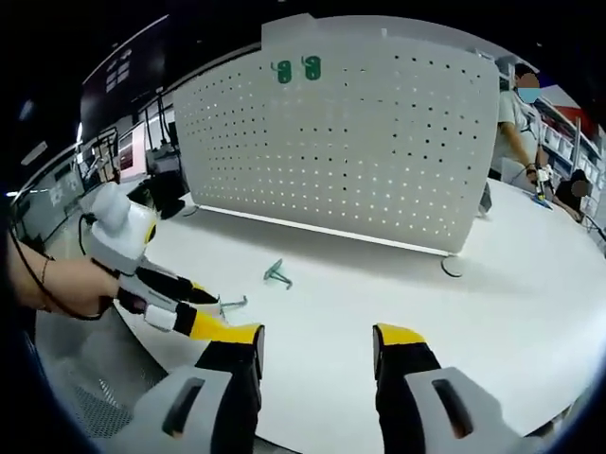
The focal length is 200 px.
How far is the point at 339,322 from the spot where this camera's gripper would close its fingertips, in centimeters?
13.5

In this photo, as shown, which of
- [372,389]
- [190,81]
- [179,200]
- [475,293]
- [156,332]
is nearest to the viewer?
[372,389]

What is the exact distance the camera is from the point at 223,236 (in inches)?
16.31

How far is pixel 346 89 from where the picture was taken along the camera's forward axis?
9.65 inches

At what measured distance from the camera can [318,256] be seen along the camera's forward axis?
0.354 meters

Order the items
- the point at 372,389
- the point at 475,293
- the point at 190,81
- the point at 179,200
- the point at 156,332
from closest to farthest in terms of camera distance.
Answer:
the point at 372,389
the point at 156,332
the point at 475,293
the point at 190,81
the point at 179,200

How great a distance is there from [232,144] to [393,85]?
333 millimetres

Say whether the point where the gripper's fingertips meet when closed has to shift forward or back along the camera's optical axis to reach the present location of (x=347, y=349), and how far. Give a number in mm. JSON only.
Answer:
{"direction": "forward", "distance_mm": 83}

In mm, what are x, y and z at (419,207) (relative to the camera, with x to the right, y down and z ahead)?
(179, -43, 308)

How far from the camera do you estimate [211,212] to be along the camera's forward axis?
51.6 centimetres

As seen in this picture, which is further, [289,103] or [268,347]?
[289,103]

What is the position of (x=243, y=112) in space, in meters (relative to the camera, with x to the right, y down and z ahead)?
(-0.140, -0.237, 0.324)

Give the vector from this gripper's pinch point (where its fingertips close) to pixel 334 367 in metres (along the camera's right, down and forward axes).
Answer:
(0.011, 0.100, 0.065)

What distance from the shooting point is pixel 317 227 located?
41.6 cm

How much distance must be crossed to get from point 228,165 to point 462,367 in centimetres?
56.7

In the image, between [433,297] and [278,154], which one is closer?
[433,297]

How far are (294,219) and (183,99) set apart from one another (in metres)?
0.441

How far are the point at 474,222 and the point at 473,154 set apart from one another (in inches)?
11.96

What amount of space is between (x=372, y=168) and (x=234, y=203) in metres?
0.341

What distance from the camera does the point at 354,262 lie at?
0.339 meters

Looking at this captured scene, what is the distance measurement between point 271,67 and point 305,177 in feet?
0.728

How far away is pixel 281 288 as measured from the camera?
296 mm

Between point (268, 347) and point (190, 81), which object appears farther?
point (190, 81)

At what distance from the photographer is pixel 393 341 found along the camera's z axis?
80mm

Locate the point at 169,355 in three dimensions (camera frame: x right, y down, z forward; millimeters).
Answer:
(-204, 172, 184)

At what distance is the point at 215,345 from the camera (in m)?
0.073

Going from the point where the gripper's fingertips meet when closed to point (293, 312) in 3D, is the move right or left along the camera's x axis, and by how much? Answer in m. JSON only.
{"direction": "left", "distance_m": 0.042}
